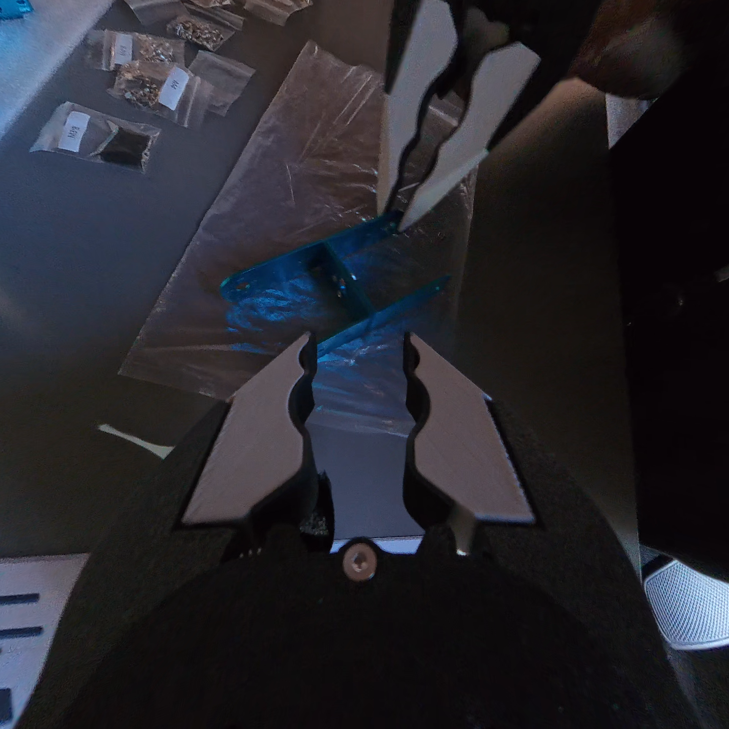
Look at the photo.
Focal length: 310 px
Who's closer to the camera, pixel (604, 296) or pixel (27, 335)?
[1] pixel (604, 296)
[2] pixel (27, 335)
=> [2]
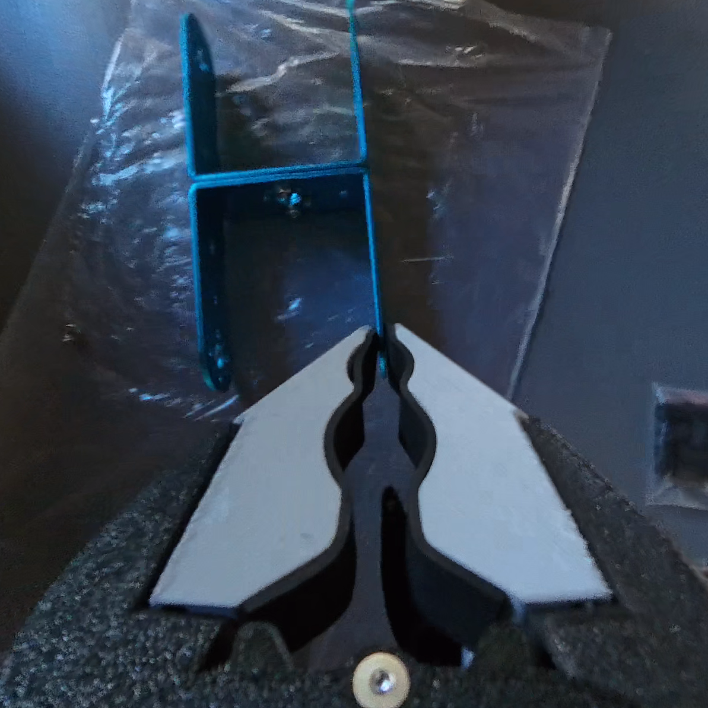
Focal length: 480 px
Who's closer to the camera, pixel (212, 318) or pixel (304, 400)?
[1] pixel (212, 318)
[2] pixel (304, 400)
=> [2]
